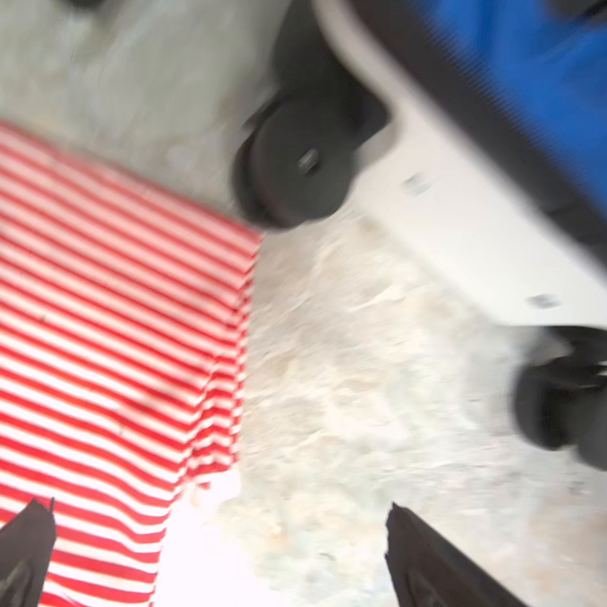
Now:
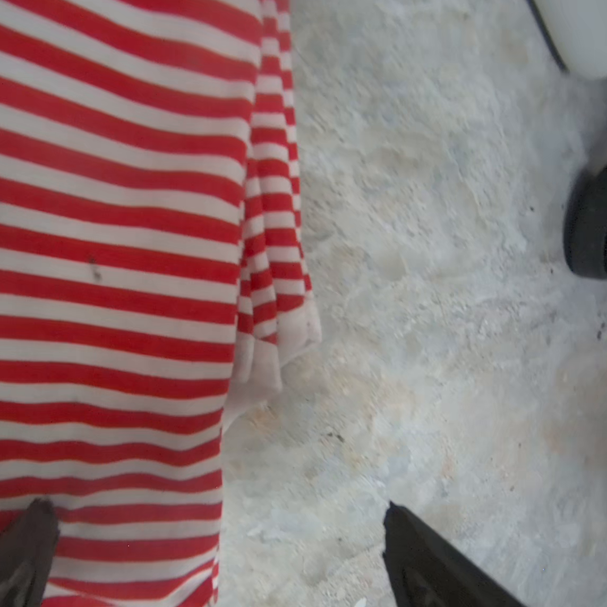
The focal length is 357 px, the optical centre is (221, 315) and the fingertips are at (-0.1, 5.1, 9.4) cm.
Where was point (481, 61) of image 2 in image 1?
[415, 320]
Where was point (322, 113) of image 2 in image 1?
[308, 368]
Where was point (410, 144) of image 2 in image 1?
[367, 374]
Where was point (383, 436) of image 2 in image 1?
[366, 559]
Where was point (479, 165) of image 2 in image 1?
[422, 379]
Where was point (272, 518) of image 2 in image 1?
[284, 606]
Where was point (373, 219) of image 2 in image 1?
[345, 419]
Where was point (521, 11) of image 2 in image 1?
[441, 289]
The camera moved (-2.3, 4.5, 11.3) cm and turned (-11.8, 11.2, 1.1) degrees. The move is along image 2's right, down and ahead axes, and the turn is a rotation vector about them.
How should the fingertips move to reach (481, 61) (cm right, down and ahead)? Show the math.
In image 1: (415, 320)
Lens distortion: small, but non-square pixels can throw off triangulation
Depth by eye ≈ 14.1 cm
Right of the camera ≈ 10.3 cm
Down from the camera ≈ -9.4 cm
From the fingertips = (right, down, depth) - fingertips = (10.3, -9.4, 14.1) - (-0.1, 5.1, 9.4) = (10.4, -14.5, 4.7) cm
Is that point where the fingertips would close? no
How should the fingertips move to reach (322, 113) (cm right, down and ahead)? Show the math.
In image 1: (308, 368)
Lens distortion: small, but non-square pixels can throw off triangulation
Depth by eye ≈ 11.5 cm
Right of the camera ≈ 3.3 cm
Down from the camera ≈ -6.1 cm
From the fingertips = (right, down, depth) - fingertips = (3.3, -6.1, 11.5) - (-0.1, 5.1, 9.4) = (3.4, -11.2, 2.1) cm
Is that point where the fingertips would close? no
